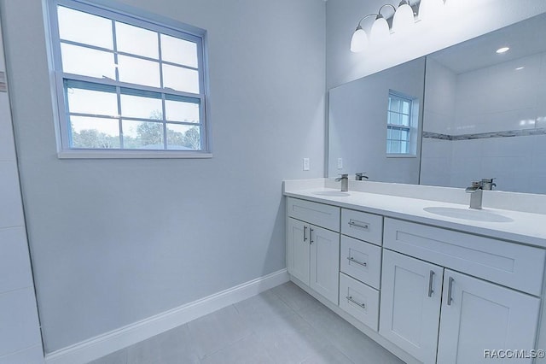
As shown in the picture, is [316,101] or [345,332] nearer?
[345,332]

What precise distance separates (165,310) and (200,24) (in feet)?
6.47

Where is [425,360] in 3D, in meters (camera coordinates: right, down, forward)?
(0.75, 0.87, 1.07)

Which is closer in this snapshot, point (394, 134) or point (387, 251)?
point (387, 251)

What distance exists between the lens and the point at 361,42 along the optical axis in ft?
5.67

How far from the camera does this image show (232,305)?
1742 millimetres

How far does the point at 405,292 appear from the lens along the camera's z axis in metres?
1.13

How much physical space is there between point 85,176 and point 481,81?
7.61 feet

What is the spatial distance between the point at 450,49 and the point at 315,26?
1166 mm

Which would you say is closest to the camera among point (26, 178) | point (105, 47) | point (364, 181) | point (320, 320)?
point (26, 178)

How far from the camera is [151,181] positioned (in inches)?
54.8

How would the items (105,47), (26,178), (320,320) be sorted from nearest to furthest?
(26,178), (105,47), (320,320)

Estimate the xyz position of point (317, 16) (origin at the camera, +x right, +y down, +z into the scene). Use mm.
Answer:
(420, -1550, 2039)

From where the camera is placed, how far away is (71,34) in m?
1.21

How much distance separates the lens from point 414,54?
1.52 meters

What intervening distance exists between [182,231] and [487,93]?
6.75 ft

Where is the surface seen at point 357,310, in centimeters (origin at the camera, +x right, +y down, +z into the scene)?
(54, 82, 139)

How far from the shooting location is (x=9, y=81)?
3.38ft

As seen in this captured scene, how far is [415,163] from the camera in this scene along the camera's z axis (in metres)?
1.57

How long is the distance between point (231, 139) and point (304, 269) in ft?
4.01

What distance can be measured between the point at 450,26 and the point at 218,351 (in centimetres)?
243

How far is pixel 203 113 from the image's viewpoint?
1.61m

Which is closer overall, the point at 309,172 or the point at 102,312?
the point at 102,312
